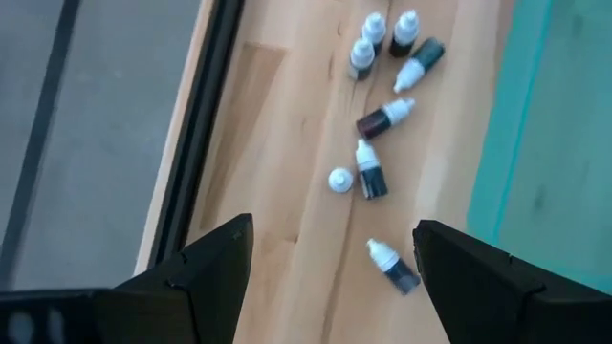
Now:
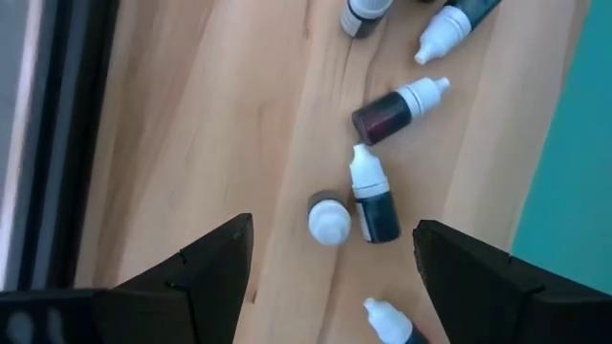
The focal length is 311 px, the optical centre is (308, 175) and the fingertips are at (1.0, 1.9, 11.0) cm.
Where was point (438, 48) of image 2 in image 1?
[405, 83]
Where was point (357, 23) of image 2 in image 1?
[356, 72]
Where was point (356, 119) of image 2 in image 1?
[358, 125]
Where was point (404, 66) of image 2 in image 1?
[389, 94]
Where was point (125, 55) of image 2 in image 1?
[229, 95]
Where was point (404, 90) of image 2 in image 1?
[385, 107]
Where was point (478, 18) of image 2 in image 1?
[428, 65]
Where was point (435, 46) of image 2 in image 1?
[404, 82]
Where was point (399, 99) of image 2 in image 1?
[382, 112]
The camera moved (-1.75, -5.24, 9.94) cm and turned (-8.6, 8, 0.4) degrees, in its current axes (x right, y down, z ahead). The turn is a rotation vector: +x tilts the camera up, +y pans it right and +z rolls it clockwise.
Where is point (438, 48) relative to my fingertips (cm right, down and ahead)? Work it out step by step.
In image 1: (405, 83)
Lens distortion: small
With the camera's turn undone = (405, 83) rotated by (8.6, -8, -0.4) degrees = (362, 33)
Shift in x = 362 - 438 = -76 px
Pixels from centre = 362 - 308 = 54 px
Depth = (focal length * move right - pixels from centre * move ahead) / shift = (311 * (-1.75) - 54 * 9.94) / (-76) = (-544.25 - 536.76) / (-76) = -1081.01 / (-76) = 14.2 cm
Right of the camera = (x - centre x) * depth / focal length = (438 - 308) * 14.2 / 311 = 5.9 cm
Down from the camera = (y - centre y) * depth / focal length = (48 - 175) * 14.2 / 311 = -5.8 cm
From the fingertips = (right, down, depth) - fingertips = (5.9, -5.8, 14.2) - (1.0, 1.9, 11.0) = (4.9, -7.7, 3.2) cm
Would the fingertips close on that exact spot? no
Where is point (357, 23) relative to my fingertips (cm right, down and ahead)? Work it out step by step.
In image 1: (356, 72)
Lens distortion: small
With the camera's turn undone = (356, 72) rotated by (8.6, -8, -0.4) degrees = (313, 18)
Shift in x = 313 - 357 = -44 px
Pixels from centre = 313 - 308 = 5 px
Depth = (focal length * move right - pixels from centre * move ahead) / shift = (311 * (-1.75) - 5 * 9.94) / (-44) = (-544.25 - 49.7) / (-44) = -593.95 / (-44) = 13.5 cm
Right of the camera = (x - centre x) * depth / focal length = (357 - 308) * 13.5 / 311 = 2.1 cm
Down from the camera = (y - centre y) * depth / focal length = (23 - 175) * 13.5 / 311 = -6.6 cm
From the fingertips = (right, down, depth) - fingertips = (2.1, -6.6, 13.5) - (1.0, 1.9, 11.0) = (1.1, -8.5, 2.5) cm
Would the fingertips close on that exact spot? no
